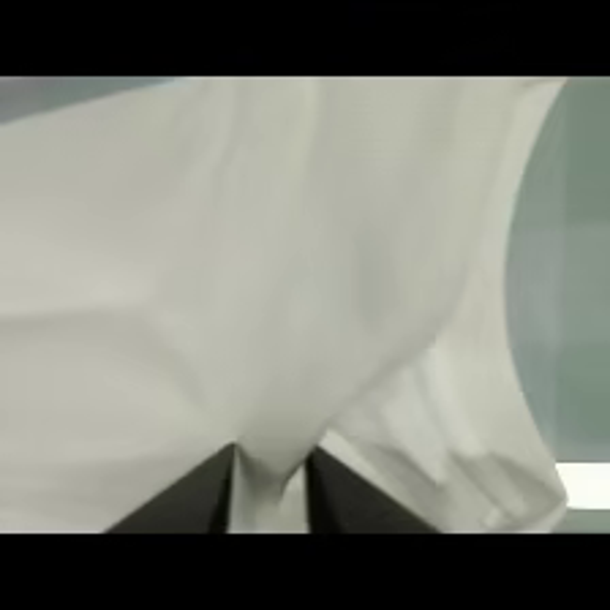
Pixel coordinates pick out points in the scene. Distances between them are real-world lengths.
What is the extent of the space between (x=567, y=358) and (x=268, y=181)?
0.121m

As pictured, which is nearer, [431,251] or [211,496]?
[211,496]

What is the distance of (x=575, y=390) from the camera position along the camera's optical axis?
225 mm

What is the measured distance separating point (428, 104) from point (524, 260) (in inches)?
2.37

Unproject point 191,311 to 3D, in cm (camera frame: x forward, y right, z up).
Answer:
(22.3, -2.6, 1.0)

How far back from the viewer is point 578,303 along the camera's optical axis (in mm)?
214

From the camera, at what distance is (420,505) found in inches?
9.44

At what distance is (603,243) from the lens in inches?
8.29

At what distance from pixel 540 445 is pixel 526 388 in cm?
2.3

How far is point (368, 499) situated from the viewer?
14.8cm

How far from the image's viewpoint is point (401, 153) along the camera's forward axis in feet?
0.657

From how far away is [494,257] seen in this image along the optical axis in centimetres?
20.6

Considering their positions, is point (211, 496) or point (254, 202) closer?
point (211, 496)

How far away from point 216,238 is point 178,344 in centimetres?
4.1

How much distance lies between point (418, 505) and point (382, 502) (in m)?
0.101

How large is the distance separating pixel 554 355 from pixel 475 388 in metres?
0.029

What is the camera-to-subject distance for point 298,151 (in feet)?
0.667

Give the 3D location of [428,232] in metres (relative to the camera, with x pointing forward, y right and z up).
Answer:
(0.209, 0.055, 0.036)

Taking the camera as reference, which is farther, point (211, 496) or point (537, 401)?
point (537, 401)

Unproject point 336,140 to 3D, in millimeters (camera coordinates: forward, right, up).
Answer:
(201, 23, 64)

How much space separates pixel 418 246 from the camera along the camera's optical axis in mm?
211
